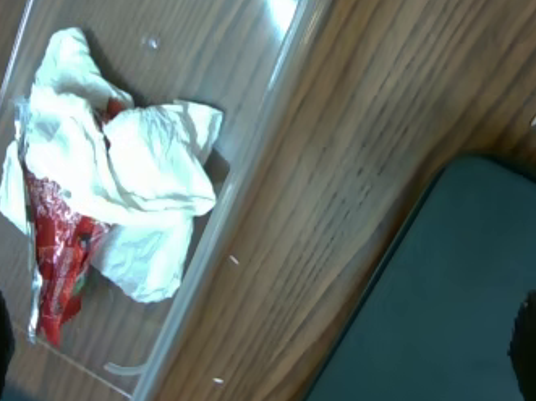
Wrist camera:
1. How far do the fingertips need to slide left or right to match up with the white napkin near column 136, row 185? In centimetres, please.
Estimate: 6.2 cm left.
2. What is the projected distance from the fingertips to the white napkin along the approach direction? In centimetres, please.
Around 15.2 cm to go.
